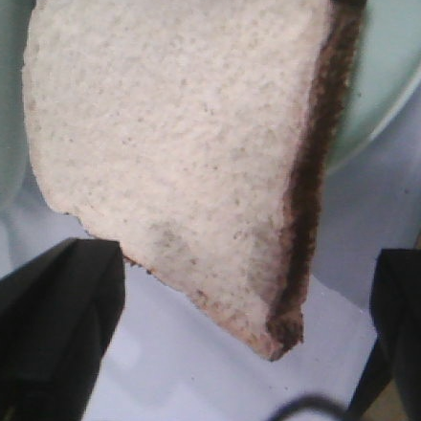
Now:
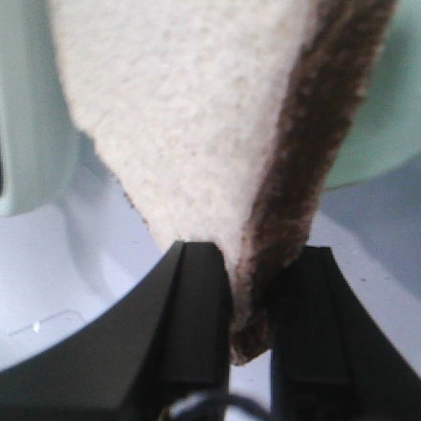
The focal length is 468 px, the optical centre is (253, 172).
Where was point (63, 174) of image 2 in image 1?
[10, 188]
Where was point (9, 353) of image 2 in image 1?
out of view
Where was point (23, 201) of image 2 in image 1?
out of view
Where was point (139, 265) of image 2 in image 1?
hidden
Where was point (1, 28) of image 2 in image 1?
out of view
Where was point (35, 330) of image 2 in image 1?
out of view
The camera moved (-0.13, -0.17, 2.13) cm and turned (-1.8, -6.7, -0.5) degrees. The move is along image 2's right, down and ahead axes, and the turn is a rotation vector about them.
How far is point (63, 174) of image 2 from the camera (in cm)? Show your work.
Match in image 1: (10, 188)
Lens distortion: small
Corrected for the turn = (10, 188) rotated by (1.8, 6.7, 0.5) degrees = (76, 171)
Disparity in x = 76 - 63 = 13 px
Pixels from centre = 76 - 253 = -177 px
Depth = (focal length · move right - pixels from centre · move ahead) / disparity = (468 · (-0.13) - (-177) · 2.13) / 13 = (-60.84 - (-377.01)) / 13 = 316.17 / 13 = 24.3 cm
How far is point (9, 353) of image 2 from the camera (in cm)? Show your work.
Match in image 1: out of view, so can't triangulate
Depth by eye ≈ 51.8 cm
